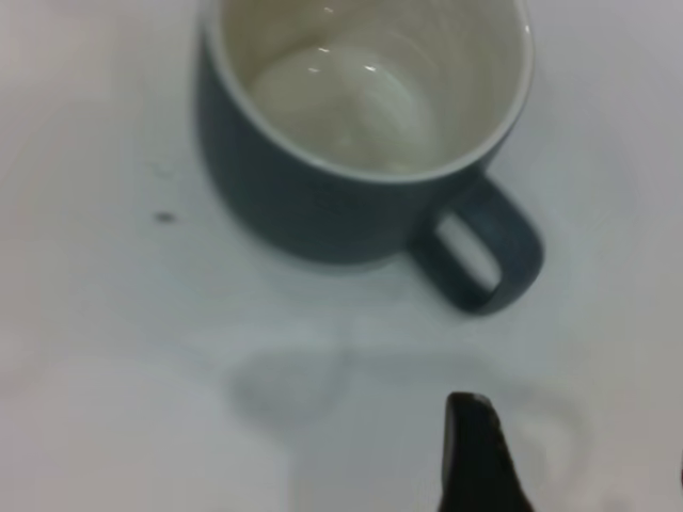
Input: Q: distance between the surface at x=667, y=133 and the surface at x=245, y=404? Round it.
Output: 19 centimetres
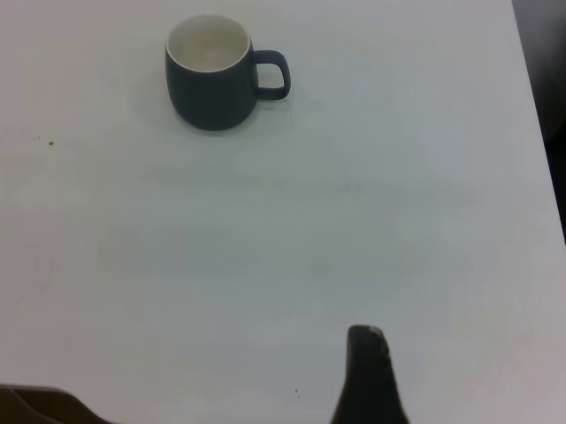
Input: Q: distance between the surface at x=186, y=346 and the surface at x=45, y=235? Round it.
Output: 17 centimetres
